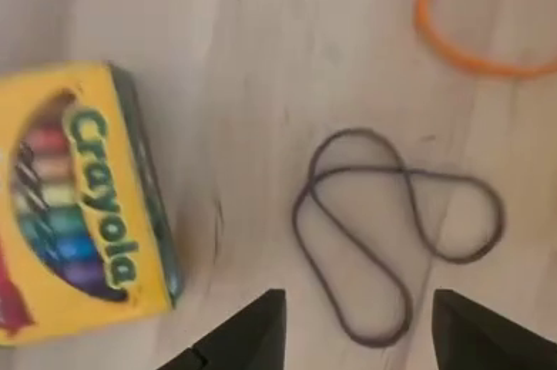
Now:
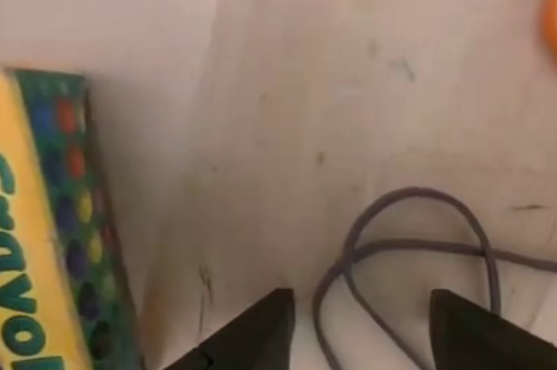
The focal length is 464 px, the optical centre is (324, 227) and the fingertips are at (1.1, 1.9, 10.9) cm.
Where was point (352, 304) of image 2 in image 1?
[319, 213]
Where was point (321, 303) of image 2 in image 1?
[297, 213]
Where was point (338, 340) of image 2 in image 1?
[311, 242]
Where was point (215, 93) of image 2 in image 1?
[214, 75]
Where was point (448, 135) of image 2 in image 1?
[367, 94]
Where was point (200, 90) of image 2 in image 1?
[205, 73]
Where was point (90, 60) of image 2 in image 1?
[134, 63]
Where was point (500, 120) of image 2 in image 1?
[399, 82]
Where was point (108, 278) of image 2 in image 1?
[156, 198]
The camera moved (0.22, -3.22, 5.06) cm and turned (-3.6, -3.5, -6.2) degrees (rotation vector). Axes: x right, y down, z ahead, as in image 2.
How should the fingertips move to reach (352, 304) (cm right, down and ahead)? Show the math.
Match in image 1: (319, 213)
Lens distortion: small
Corrected for the turn = (319, 213) rotated by (3.6, 3.5, 6.2) degrees = (350, 185)
Disparity in y = 185 - 304 = -119 px
Pixels from centre = 185 - 227 = -42 px
Depth = (focal length · move down - pixels from centre · move ahead) / disparity = (464 · (-3.22) - (-42) · 5.06) / (-119) = (-1494.08 - (-212.52)) / (-119) = -1281.56 / (-119) = 10.8 cm
Right of the camera = (x - centre x) · depth / focal length = (352 - 324) · 10.8 / 464 = 0.7 cm
Down from the camera = (y - centre y) · depth / focal length = (304 - 227) · 10.8 / 464 = 1.8 cm
Offset = (right, down, depth) - fingertips = (0.7, 1.8, 10.8) - (1.1, 1.9, 10.9) = (-0.4, -0.1, -0.1) cm
Between the fingers? yes
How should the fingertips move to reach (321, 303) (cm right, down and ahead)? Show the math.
Match in image 1: (297, 213)
Lens distortion: small
Corrected for the turn = (297, 213) rotated by (3.6, 3.5, 6.2) degrees = (329, 183)
Disparity in y = 183 - 303 = -120 px
Pixels from centre = 183 - 227 = -44 px
Depth = (focal length · move down - pixels from centre · move ahead) / disparity = (464 · (-3.22) - (-44) · 5.06) / (-120) = (-1494.08 - (-222.64)) / (-120) = -1271.44 / (-120) = 10.6 cm
Right of the camera = (x - centre x) · depth / focal length = (321 - 324) · 10.6 / 464 = -0.1 cm
Down from the camera = (y - centre y) · depth / focal length = (303 - 227) · 10.6 / 464 = 1.7 cm
Offset = (right, down, depth) - fingertips = (-0.1, 1.7, 10.6) - (1.1, 1.9, 10.9) = (-1.2, -0.2, -0.3) cm
Between the fingers? yes
